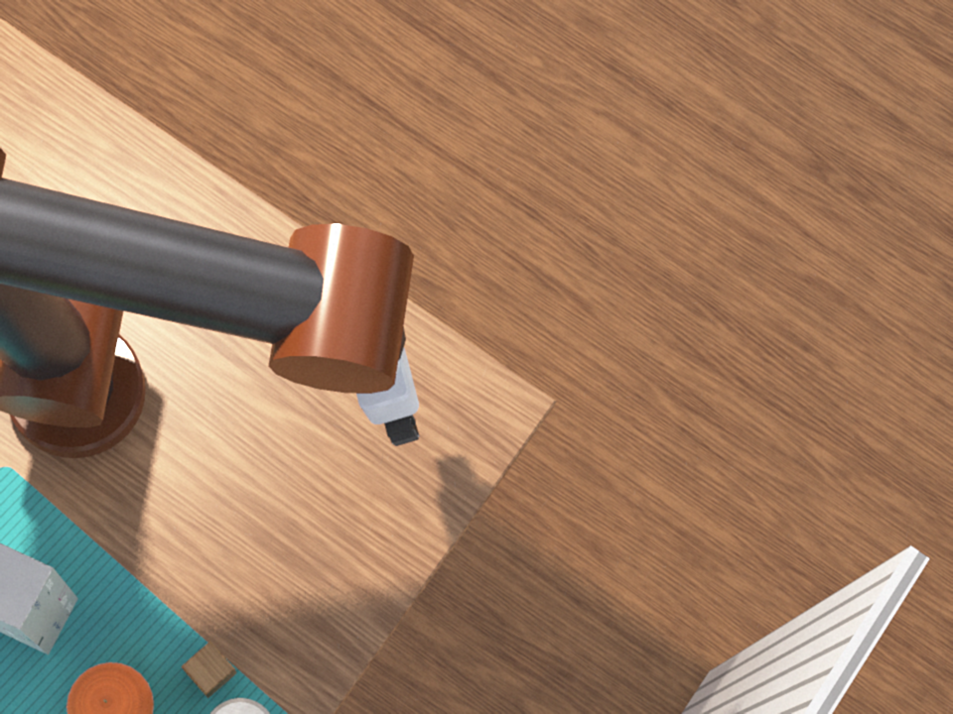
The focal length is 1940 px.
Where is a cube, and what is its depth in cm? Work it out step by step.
Pixel: (208, 669)
Endpoints: (196, 654), (222, 684)
Apparent size = √((222 - 196)² + (684 - 654)²) = 40 px
Physical size ≈ 3.8 cm
Depth = focal length × physical size / apparent size = 1940 × 3.8 / 40 = 184.3 cm
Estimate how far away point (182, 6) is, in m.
2.863
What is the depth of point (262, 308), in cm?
154.1
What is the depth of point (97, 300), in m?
1.510
